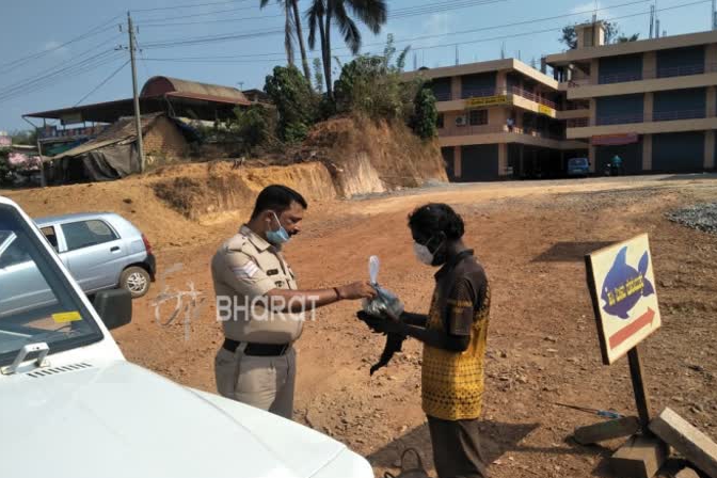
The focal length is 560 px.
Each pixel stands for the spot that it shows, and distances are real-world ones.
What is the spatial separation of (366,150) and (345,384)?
19358 mm

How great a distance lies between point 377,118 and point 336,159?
528 centimetres

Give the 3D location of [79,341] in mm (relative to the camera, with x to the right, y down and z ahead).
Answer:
(-1139, 420, 2301)

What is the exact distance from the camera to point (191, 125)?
28.7m

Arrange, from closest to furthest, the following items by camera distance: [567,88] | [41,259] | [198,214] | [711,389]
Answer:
[41,259] → [711,389] → [198,214] → [567,88]

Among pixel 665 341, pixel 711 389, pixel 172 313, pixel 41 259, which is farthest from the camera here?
pixel 172 313

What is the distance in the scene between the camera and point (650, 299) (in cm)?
379

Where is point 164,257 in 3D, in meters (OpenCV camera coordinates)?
(-4.70, 0.45, 13.64)

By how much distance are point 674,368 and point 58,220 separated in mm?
8604

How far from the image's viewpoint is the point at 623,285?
11.5 ft

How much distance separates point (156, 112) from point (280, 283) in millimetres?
30190

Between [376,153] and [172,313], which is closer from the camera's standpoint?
[172,313]

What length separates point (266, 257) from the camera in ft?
9.16

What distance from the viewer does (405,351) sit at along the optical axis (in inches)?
220

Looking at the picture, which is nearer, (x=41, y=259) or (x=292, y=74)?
(x=41, y=259)

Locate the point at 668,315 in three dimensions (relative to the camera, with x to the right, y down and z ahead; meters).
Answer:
(3.30, 0.81, 5.87)

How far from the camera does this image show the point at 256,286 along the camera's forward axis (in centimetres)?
263

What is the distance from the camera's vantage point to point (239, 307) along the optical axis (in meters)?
2.70

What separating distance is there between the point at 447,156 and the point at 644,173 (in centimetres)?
1359

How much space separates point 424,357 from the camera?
2.76 metres

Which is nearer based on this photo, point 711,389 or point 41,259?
point 41,259

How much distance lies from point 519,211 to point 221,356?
1086 cm

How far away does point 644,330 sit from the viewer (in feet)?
12.1
